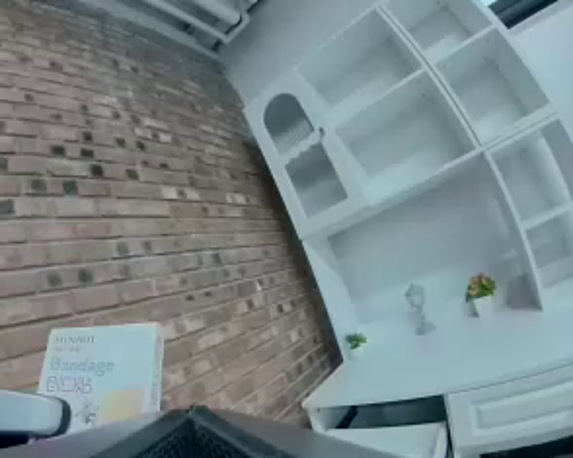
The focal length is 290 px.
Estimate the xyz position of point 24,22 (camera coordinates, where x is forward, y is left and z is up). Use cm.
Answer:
(64.5, 81.0, 76.1)

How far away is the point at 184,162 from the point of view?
1.007 m

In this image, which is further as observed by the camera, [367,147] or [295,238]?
[295,238]

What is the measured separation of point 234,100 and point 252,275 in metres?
1.086

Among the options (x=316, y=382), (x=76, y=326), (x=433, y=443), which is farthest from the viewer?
(x=316, y=382)

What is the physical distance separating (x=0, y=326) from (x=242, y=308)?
27.61 inches

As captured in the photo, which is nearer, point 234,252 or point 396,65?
point 234,252

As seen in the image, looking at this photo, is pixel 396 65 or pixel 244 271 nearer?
pixel 244 271

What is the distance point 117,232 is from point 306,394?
2.941ft

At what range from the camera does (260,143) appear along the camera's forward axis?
127.4cm

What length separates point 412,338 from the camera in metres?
1.128

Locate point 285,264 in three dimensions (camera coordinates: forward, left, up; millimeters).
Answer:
(1286, 1, -150)

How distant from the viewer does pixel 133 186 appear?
0.762 meters

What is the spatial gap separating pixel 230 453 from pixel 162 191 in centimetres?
88.0

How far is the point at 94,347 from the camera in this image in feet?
0.499

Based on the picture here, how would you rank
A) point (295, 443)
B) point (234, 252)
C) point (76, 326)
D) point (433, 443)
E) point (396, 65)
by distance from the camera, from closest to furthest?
point (295, 443) < point (76, 326) < point (433, 443) < point (234, 252) < point (396, 65)

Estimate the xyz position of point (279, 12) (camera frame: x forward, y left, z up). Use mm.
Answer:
(1593, -32, 1263)

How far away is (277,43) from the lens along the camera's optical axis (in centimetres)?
160.7

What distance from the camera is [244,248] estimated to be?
1.086 metres

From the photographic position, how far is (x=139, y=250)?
690mm

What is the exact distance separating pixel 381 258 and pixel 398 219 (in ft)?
0.598

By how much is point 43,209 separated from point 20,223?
6.7cm

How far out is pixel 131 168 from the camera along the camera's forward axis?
78.3 centimetres
